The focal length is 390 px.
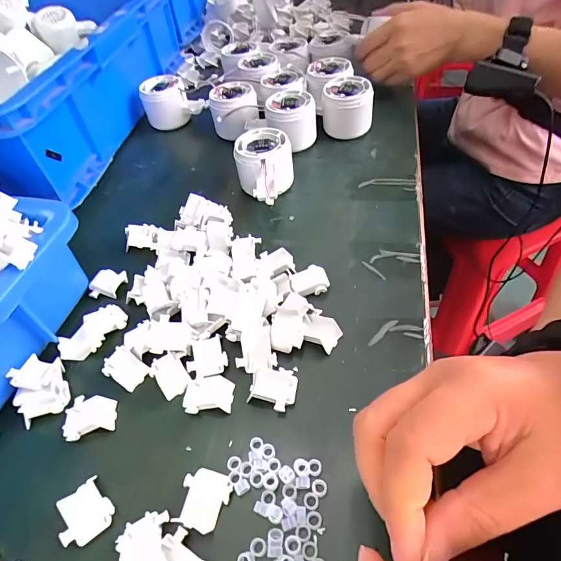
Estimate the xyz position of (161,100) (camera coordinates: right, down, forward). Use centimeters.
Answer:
(-15.2, -23.0, 50.0)

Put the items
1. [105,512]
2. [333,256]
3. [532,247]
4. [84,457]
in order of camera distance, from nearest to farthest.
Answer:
[105,512]
[84,457]
[333,256]
[532,247]

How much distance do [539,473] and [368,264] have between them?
20.8 cm

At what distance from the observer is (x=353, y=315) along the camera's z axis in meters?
0.310

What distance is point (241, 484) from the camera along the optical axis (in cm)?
23.7

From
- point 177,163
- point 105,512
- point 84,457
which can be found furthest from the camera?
point 177,163

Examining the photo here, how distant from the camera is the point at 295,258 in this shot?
1.157 feet

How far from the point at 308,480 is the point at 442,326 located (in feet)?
2.812

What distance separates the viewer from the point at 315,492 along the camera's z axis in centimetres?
23.0

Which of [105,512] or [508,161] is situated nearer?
[105,512]

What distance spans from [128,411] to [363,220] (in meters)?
0.261

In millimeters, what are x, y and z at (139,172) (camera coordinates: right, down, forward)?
(-171, -131, 474)

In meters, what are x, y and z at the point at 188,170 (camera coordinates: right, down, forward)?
(-0.111, -0.132, 0.470)

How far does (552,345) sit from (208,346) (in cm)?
22.0

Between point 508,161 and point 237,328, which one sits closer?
point 237,328

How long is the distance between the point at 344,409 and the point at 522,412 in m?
0.120

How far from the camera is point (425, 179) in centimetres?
66.8

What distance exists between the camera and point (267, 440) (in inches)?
9.98

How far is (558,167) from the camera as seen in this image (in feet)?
2.026

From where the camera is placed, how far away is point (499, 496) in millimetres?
155

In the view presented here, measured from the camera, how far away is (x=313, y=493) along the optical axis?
0.755ft

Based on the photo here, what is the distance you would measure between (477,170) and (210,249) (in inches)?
20.66

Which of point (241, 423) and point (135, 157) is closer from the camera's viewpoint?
point (241, 423)
